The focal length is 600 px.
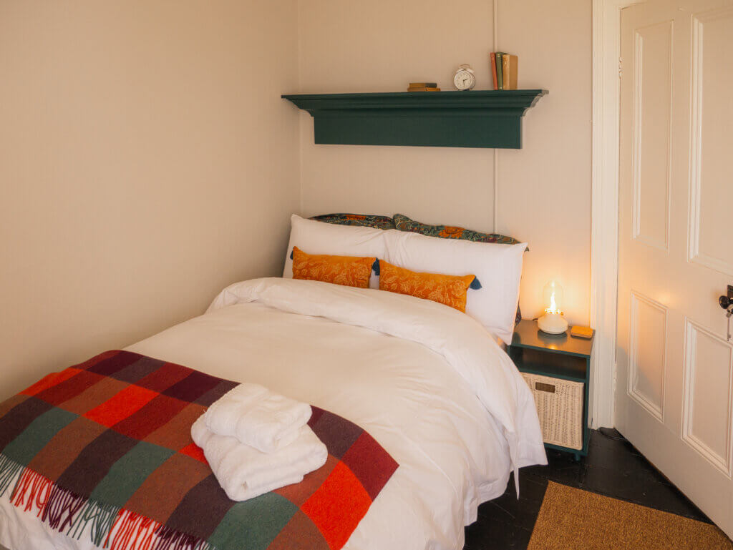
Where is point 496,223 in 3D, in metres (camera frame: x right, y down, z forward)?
(0.67, -0.27, 3.08)

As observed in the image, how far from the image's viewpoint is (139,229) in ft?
8.75

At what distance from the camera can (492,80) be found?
2910mm

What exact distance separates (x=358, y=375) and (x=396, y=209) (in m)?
1.46

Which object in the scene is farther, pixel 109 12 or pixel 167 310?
pixel 167 310

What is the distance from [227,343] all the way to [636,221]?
6.09ft

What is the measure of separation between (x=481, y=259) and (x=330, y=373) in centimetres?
102

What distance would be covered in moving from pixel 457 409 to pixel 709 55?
1541mm

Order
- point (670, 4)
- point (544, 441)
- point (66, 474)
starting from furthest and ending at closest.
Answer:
point (544, 441) > point (670, 4) > point (66, 474)

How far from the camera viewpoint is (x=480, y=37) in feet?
9.73

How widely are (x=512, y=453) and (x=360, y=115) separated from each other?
6.33ft

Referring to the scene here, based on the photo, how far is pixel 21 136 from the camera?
85.7 inches

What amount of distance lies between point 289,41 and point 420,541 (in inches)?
111

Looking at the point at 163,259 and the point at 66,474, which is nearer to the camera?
the point at 66,474

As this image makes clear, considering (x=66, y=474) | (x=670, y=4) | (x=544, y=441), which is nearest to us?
(x=66, y=474)

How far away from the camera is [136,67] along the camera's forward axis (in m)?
2.55

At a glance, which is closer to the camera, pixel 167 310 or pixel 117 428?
pixel 117 428

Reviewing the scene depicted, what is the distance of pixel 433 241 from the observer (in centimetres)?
291

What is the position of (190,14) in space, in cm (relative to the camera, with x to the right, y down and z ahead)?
(-82, -122, 279)

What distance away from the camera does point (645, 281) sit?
2.62 m

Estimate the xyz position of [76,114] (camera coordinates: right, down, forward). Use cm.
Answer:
(-114, -63, 235)

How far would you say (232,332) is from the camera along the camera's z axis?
2.52 meters

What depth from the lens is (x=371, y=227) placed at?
321cm
